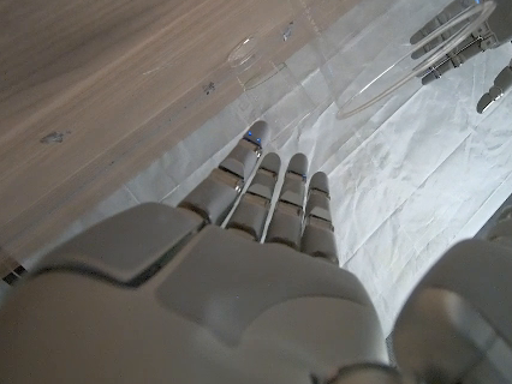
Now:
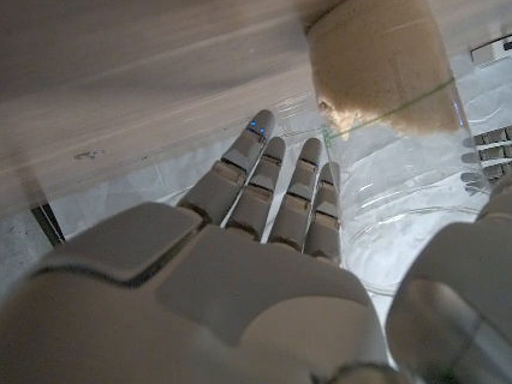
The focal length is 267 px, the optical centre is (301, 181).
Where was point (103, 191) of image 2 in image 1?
[77, 232]
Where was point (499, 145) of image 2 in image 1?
[438, 35]
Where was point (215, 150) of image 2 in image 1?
[182, 152]
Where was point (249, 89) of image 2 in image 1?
[198, 12]
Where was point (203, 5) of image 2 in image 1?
out of view
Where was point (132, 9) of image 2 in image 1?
out of view
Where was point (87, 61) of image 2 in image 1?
out of view
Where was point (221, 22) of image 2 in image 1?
out of view
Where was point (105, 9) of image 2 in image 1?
out of view
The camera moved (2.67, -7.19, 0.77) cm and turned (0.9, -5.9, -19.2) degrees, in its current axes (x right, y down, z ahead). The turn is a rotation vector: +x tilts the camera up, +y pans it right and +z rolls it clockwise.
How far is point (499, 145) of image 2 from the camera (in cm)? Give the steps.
Same point in image 1: (438, 35)
Lens distortion: small, but non-square pixels can throw off triangulation
Depth ≈ 37.3 cm
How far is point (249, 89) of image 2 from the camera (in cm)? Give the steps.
Same point in image 1: (198, 12)
Lens distortion: small, but non-square pixels can throw off triangulation
Depth ≈ 21.9 cm
